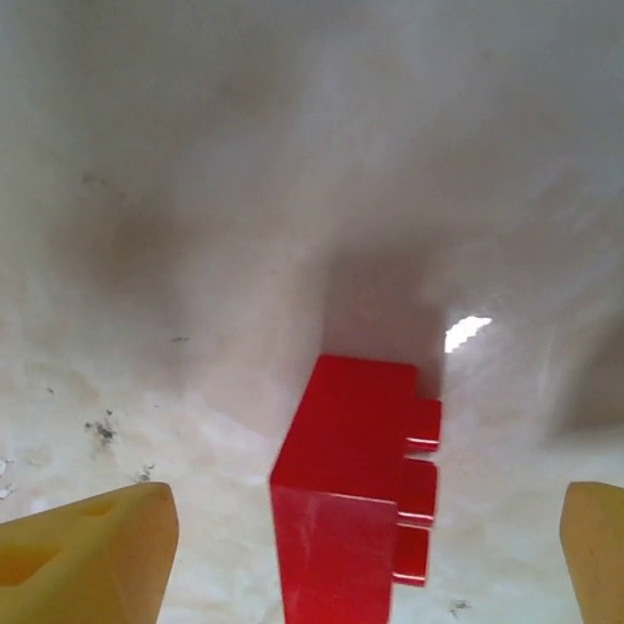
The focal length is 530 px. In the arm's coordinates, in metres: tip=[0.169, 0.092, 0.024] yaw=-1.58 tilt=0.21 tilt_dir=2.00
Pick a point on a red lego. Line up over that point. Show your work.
Red lego: at (353, 503)
Spot straight below the gripper: (369, 508)
Offset right in the image ≈ 0.000 m
Offset up in the image ≈ 0.016 m
Image right, in the arm's axes = (cos(yaw), sin(yaw)) = (cos(-1.58), sin(-1.58)) = (-0.009, -1.000)
Image up, in the arm's axes = (-sin(yaw), cos(yaw)) = (1.000, -0.009)
Move = offset right × image right + offset up × image up = 0.000 × (-0.009, -1.000) + 0.016 × (1.000, -0.009) = (0.016, 0.000) m
Target = tip + move = (0.169, 0.092) + (0.016, 0.000) = (0.185, 0.092) m
Length of the move = √(0.016² + 0.000²) = 0.016 m
Lined up before the move (within 0.02 m)? 0.016 < 0.02, so yes
